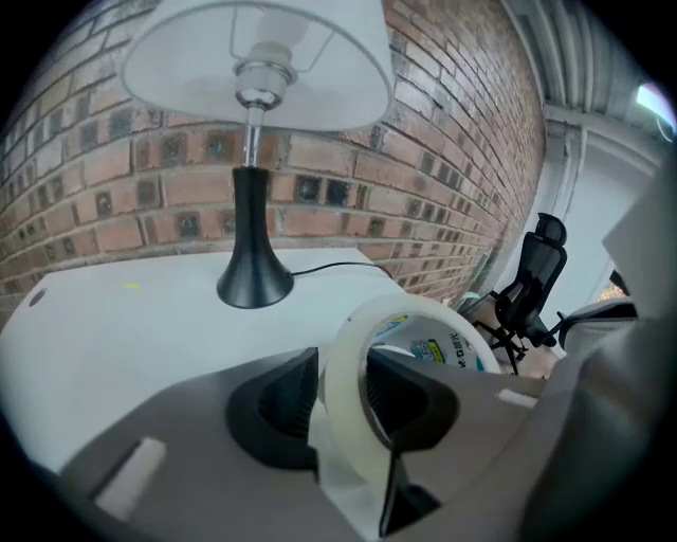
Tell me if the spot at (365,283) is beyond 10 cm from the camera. yes
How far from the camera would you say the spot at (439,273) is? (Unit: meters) Approximately 0.614 m.
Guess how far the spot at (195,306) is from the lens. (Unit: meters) Its depth is about 0.136 m.
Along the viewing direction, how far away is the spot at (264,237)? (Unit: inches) Maybe 6.2 in.
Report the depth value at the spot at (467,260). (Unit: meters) About 0.704 m from the camera.
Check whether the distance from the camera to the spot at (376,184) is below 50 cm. yes
